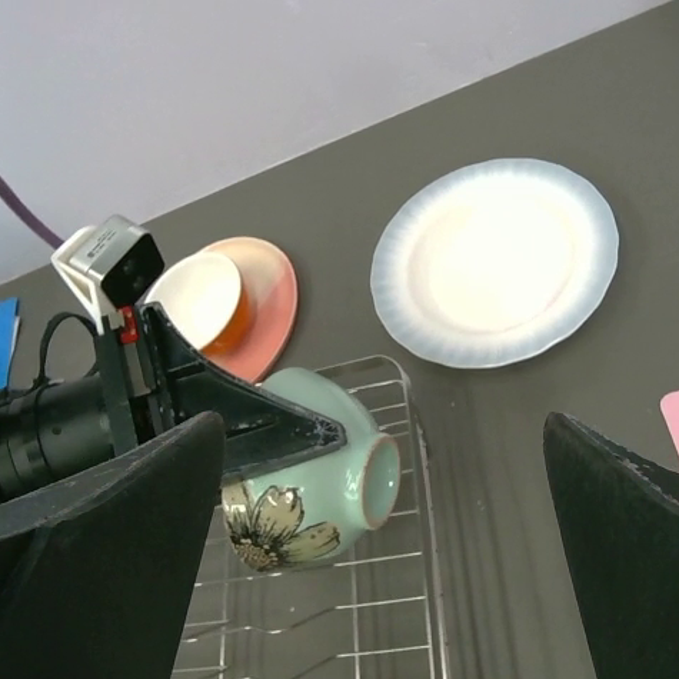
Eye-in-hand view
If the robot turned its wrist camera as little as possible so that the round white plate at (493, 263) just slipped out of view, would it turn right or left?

Left

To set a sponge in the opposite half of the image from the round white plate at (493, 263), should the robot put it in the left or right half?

Left

